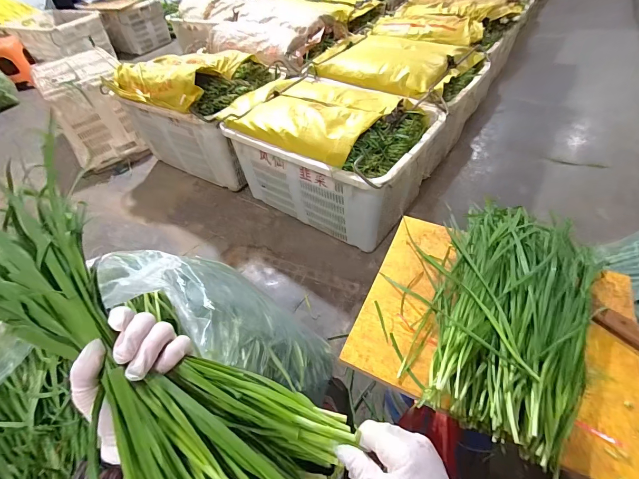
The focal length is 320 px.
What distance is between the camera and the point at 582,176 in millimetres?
1494

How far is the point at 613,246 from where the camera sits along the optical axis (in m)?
0.780

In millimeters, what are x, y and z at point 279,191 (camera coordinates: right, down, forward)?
(-150, -182, 1219)

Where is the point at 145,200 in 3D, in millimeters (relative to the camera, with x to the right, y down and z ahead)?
(-819, -185, 1521)

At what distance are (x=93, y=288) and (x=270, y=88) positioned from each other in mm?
1106

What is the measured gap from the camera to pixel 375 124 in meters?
0.940

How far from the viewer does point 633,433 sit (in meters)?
0.430

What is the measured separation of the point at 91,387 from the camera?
0.260 m

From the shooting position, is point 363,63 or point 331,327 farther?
point 363,63

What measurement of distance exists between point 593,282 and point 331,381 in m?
0.621

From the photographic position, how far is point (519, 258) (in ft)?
1.848

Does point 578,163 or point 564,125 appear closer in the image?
point 578,163

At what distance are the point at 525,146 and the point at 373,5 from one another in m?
1.168

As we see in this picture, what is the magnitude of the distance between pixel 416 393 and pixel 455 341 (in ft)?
0.312

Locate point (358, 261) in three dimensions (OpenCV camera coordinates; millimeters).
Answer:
(141, 82, 1177)

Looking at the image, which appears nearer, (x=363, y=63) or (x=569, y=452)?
(x=569, y=452)

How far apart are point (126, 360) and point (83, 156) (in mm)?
1929

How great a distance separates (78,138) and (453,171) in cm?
190.9

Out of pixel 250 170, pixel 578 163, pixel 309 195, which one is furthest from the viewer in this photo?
pixel 578 163

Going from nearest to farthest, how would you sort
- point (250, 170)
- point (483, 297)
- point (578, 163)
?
point (483, 297) < point (250, 170) < point (578, 163)

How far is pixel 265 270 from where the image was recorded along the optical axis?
3.804 feet

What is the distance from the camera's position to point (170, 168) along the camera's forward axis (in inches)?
66.29

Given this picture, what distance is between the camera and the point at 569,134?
5.306 feet
